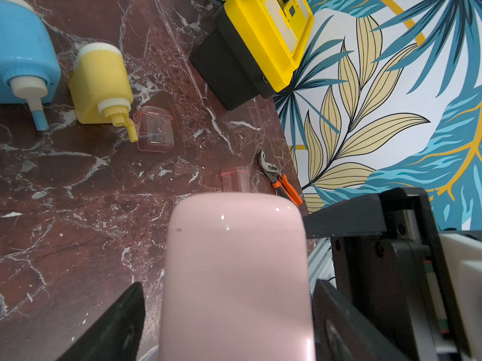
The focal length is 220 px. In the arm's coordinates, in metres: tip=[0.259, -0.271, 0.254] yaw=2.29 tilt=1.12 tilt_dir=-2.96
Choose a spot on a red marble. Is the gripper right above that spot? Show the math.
Red marble: pixel (52, 206)
Going straight down, the gripper lands at: (230, 288)
Gap right in the image ≈ -0.041 m
Gap up in the image ≈ 0.067 m
Image right, in the arm's axes = (cos(yaw), sin(yaw)) = (cos(2.29), sin(2.29)) = (-0.659, 0.752)
Image up, in the arm's axes = (-sin(yaw), cos(yaw)) = (-0.752, -0.659)
Move = gap right × image right + gap up × image up = -0.041 × (-0.659, 0.752) + 0.067 × (-0.752, -0.659) = (-0.023, -0.075) m
New position = tip + move = (0.259, -0.271) + (-0.023, -0.075) = (0.236, -0.346) m
Length of the move = √((-0.023)² + (-0.075)²) = 0.078 m
Lined up (within 0.02 m)? 0.078 ≥ 0.02, so no
